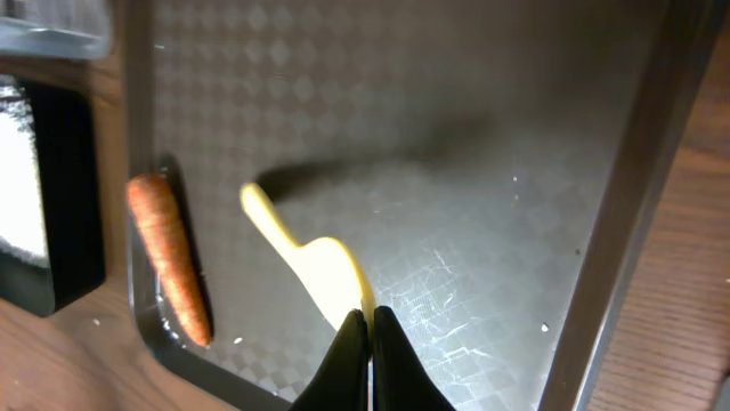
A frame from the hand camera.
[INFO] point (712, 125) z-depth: 141 millimeters
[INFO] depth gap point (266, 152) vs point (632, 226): 73 millimeters
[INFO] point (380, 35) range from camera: 184 millimeters
